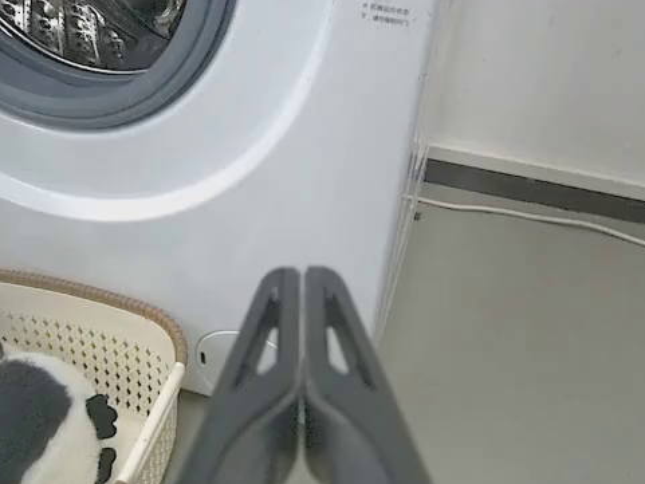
3D dist the point at (262, 149) to the point at (421, 216): 23.0 inches.
deeper object, the point at (262, 149) vs the point at (56, 350): The point at (56, 350).
farther target (the point at (633, 266), the point at (251, 242)): The point at (633, 266).
nearer of the point at (46, 75) and the point at (421, 216): The point at (46, 75).
the point at (83, 231) depth value: 22.8 inches.
est. distance the point at (46, 75) to the point at (56, 350): 11.0 inches.
